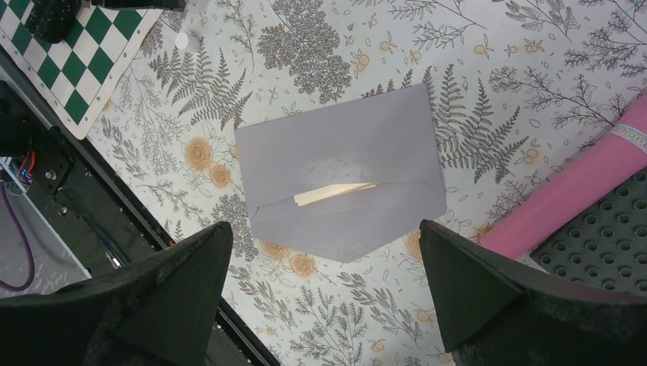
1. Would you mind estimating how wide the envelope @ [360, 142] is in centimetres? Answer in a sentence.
I'd say 22.0 centimeters.
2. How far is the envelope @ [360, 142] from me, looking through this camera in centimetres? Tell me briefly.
Somewhere near 34.2 centimeters.
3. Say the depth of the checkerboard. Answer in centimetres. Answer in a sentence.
The camera is 46.3 centimeters from the checkerboard.
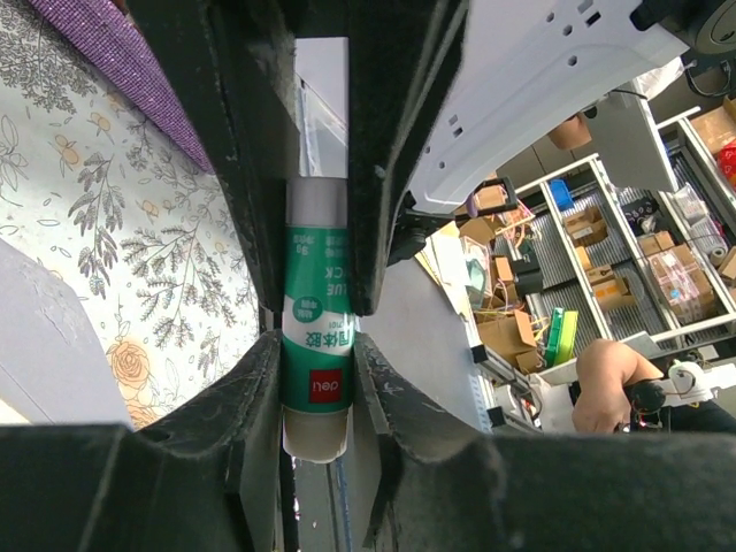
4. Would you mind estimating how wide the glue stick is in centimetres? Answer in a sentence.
I'd say 1.8 centimeters.
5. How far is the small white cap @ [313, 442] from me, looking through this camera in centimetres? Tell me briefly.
Somewhere near 12.9 centimeters.
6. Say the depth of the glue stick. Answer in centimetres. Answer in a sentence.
The camera is 12.4 centimeters from the glue stick.
